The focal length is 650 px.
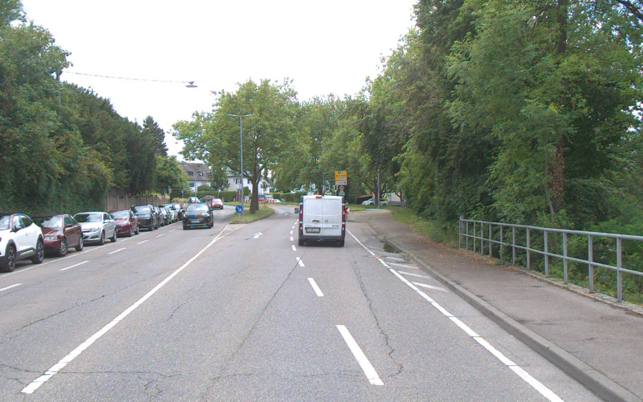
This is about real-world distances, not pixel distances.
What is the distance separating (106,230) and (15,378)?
24007 millimetres

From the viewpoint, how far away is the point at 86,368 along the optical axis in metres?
6.26

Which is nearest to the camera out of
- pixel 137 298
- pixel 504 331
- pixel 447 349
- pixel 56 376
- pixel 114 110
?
pixel 56 376

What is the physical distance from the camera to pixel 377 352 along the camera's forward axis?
23.2 feet

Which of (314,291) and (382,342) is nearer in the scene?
(382,342)

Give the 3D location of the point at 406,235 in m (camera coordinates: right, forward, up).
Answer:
(4.08, 31.03, -1.56)

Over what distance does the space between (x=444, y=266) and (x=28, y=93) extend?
760 inches

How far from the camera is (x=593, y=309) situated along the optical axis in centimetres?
932

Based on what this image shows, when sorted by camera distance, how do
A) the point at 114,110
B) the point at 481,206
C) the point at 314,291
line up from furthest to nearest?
the point at 114,110
the point at 481,206
the point at 314,291

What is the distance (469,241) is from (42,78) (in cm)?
1920

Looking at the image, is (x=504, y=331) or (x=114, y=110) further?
(x=114, y=110)

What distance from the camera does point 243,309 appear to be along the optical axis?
987 centimetres

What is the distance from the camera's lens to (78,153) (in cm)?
3320

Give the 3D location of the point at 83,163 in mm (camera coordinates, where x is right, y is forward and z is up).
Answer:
(-12695, 34363, 1918)

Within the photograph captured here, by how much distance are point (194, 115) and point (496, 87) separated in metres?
52.1

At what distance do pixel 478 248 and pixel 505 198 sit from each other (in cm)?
606

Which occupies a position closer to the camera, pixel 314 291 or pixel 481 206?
pixel 314 291

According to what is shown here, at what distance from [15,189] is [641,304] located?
24.7m

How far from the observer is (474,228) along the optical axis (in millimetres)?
22303

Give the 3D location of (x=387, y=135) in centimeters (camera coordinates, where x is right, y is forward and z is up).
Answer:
(351, 3470, 335)

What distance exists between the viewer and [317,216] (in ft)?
80.7

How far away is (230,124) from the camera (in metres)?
60.2

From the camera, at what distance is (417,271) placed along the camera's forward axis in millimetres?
16605
